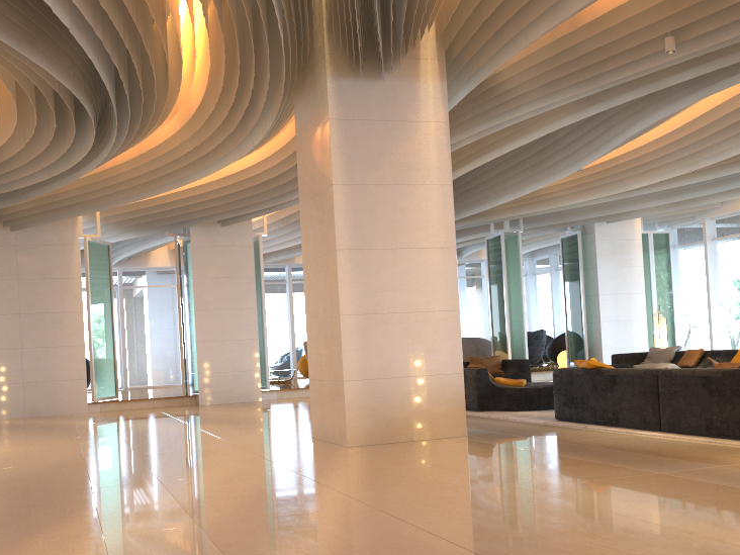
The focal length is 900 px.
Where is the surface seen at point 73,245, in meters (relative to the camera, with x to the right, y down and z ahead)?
(-5.70, -0.62, 17.21)

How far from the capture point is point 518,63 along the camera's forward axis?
32.7 feet

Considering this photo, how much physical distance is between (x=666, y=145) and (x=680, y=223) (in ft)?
25.4

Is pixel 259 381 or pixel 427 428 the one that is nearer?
pixel 427 428

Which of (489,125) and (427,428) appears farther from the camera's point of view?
(489,125)

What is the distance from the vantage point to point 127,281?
24659 mm

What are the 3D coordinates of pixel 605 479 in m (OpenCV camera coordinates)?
(1.50, 1.29, 5.66)

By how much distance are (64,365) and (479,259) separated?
14319mm

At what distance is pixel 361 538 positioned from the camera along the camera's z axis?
168 inches

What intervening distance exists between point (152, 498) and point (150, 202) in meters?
11.8

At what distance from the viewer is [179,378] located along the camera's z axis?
24857mm

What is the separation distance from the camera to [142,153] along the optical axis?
42.7 ft

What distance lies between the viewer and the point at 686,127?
44.3 ft

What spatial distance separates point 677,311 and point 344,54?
1564 centimetres

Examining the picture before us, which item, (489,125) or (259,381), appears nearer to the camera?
(489,125)

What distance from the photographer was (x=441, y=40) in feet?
29.9

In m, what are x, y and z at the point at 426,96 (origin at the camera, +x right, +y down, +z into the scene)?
(0.55, -1.78, 9.00)

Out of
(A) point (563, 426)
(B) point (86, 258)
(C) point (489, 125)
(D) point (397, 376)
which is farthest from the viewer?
(B) point (86, 258)

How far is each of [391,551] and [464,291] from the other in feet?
79.4

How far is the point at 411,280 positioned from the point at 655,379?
2444mm

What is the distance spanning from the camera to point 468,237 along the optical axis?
2244 centimetres

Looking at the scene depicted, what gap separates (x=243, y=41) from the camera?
10.1m

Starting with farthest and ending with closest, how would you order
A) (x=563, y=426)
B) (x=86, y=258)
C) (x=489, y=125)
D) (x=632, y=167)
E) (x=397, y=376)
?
(x=86, y=258)
(x=632, y=167)
(x=489, y=125)
(x=563, y=426)
(x=397, y=376)
